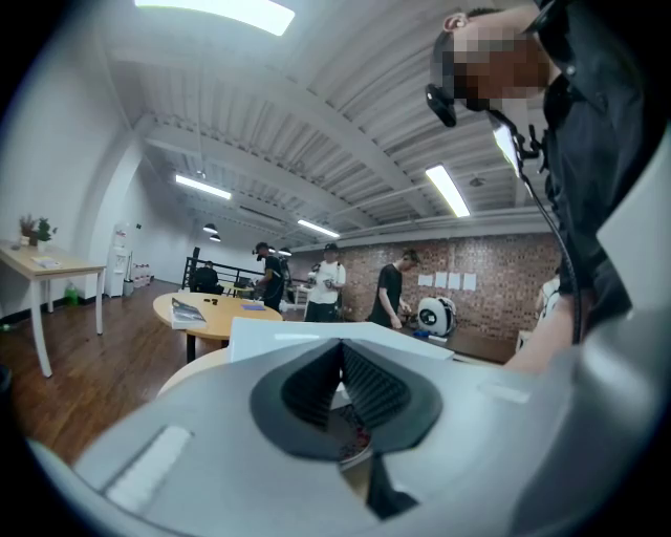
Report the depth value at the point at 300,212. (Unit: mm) Approximately 4340 mm.
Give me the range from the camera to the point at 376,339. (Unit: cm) I'd estimate 36 cm.
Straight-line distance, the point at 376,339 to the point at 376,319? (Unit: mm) About 1373 mm, straight-line.
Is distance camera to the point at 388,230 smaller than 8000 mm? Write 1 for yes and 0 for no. 1
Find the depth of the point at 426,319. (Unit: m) Close to 1.30 m.
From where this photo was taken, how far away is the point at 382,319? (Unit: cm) Estimated at 159 cm.
